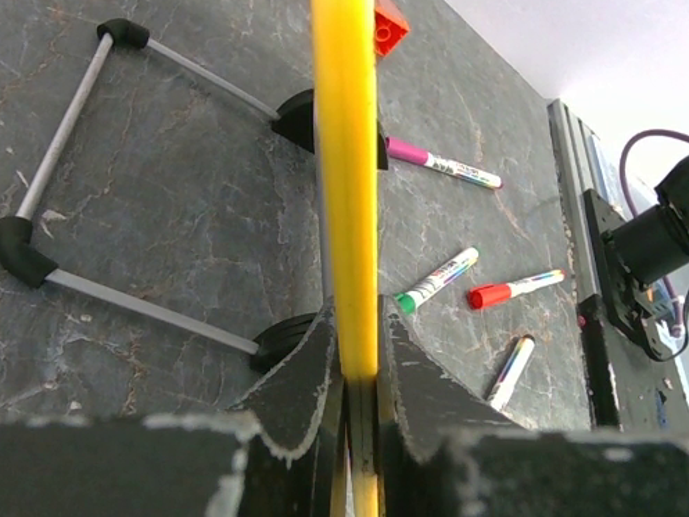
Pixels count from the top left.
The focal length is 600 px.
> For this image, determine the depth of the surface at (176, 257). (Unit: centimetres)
25 cm.
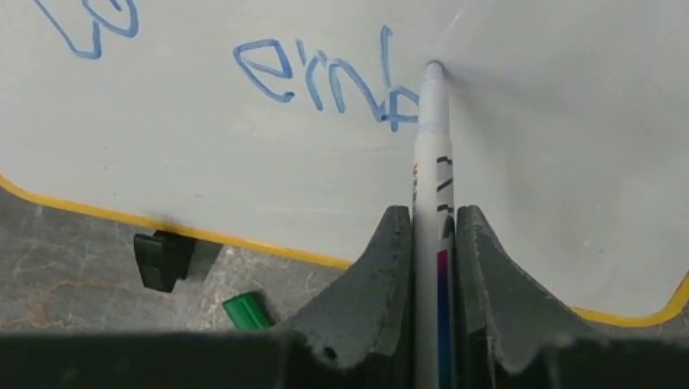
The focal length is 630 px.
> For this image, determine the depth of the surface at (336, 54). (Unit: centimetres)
19 cm.
